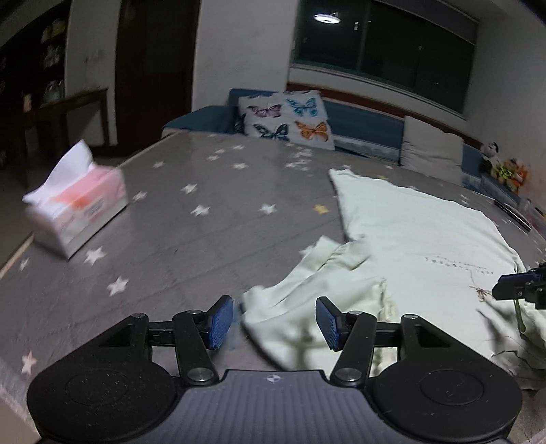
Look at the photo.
Q: From where this photo was taken, how far away is point 253,354? (in cm) Answer in a sentence.
A: In camera coordinates, point 253,354 has a depth of 17.1 cm.
Q: If I'm looking through this camera, how far away is point 133,117? (in cm) Answer in a sentence.
A: Point 133,117 sits 193.0 cm from the camera.
Q: how far away is point 225,200 from the camera in this shot
(in cm) Answer in a sentence.
A: Point 225,200 sits 33.9 cm from the camera.
